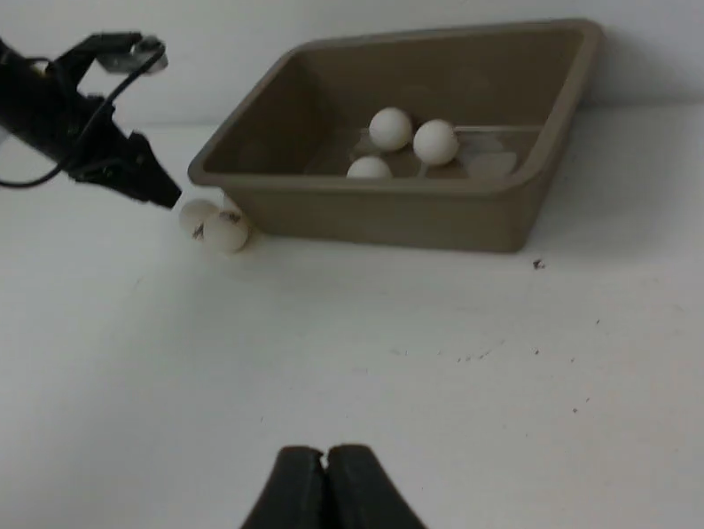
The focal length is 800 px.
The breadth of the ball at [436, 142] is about 0.036m.
